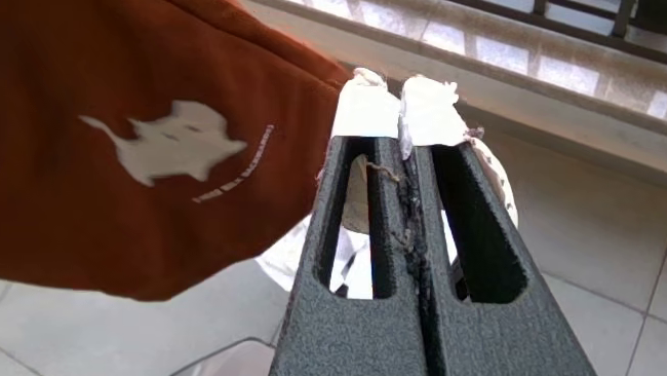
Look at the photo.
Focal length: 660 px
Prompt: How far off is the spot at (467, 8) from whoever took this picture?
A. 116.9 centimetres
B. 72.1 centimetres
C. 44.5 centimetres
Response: A

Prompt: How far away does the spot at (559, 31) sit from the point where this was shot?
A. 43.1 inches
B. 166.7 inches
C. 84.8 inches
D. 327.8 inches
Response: A

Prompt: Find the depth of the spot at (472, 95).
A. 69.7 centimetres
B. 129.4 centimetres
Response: B

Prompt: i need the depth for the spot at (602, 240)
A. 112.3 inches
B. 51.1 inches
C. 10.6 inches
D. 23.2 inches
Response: B

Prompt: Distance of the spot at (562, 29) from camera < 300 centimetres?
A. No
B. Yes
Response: B

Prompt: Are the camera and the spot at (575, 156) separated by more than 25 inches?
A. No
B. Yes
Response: B

